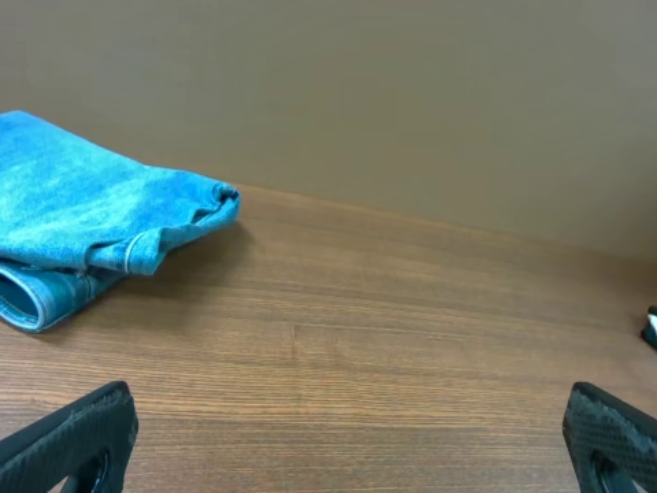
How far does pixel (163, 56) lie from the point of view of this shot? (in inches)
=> Approximately 19.9in.
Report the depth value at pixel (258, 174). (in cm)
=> Estimated at 59.9cm.
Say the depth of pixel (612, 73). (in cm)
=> 57.4cm from the camera.
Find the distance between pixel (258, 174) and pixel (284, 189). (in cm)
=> About 4.1cm apart.
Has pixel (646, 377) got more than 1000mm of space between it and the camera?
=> nope
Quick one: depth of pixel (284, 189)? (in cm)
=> Its depth is about 61.6cm.
